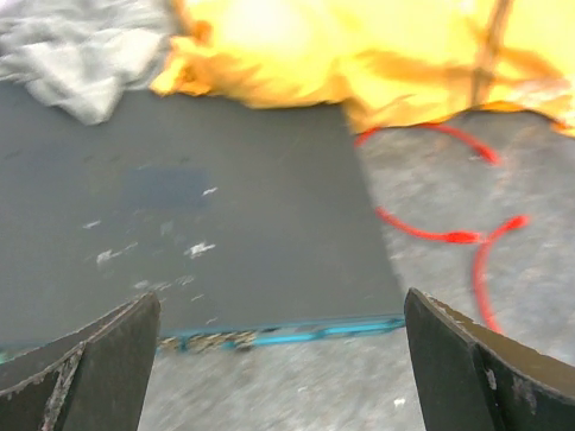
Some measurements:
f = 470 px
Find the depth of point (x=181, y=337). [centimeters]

38.1 centimeters

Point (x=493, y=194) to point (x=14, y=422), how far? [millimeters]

647 millimeters

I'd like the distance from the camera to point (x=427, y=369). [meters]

0.123 meters

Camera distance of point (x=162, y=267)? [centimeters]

40.8 centimeters

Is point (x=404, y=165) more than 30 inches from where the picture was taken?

No

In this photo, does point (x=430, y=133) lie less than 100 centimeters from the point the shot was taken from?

Yes

